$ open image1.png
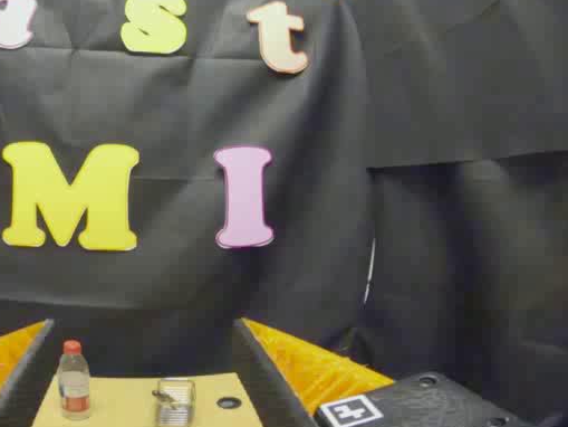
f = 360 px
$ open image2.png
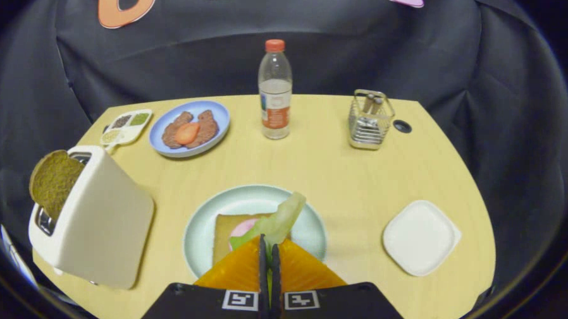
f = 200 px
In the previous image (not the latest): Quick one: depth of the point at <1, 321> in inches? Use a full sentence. The point at <1, 321> lies at roughly 27.1 inches from the camera.
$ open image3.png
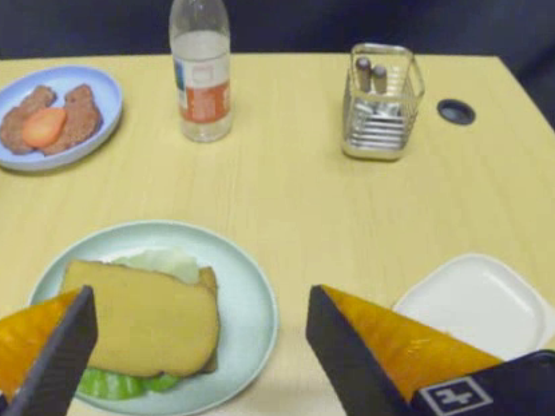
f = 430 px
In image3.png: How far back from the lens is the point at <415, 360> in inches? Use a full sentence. Relative to the camera, the point at <415, 360> sits at a depth of 4.1 inches.
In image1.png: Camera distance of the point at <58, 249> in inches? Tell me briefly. The point at <58, 249> sits 30.4 inches from the camera.
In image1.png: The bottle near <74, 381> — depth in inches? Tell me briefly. The depth of the bottle near <74, 381> is 19.4 inches.
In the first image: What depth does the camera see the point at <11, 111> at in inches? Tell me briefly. The depth of the point at <11, 111> is 26.7 inches.
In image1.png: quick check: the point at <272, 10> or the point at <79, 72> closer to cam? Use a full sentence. Between the point at <272, 10> and the point at <79, 72>, the one that comes first in depth is the point at <79, 72>.
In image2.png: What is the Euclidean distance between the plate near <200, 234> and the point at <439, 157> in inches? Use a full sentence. The distance from the plate near <200, 234> to the point at <439, 157> is 21.6 inches.
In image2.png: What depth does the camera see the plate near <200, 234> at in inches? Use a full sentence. Relative to the camera, the plate near <200, 234> sits at a depth of 10.7 inches.
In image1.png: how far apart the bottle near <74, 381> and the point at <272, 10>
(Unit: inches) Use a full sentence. The point at <272, 10> lies at a distance from the bottle near <74, 381> of about 49.4 inches.
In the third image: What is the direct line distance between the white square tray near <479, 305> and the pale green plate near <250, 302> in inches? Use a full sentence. The 3D distance between the white square tray near <479, 305> and the pale green plate near <250, 302> comes to 8.2 inches.
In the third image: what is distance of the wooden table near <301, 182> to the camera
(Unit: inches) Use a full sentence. The wooden table near <301, 182> is at a depth of 18.3 inches.
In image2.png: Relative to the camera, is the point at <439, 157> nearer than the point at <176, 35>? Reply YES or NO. YES
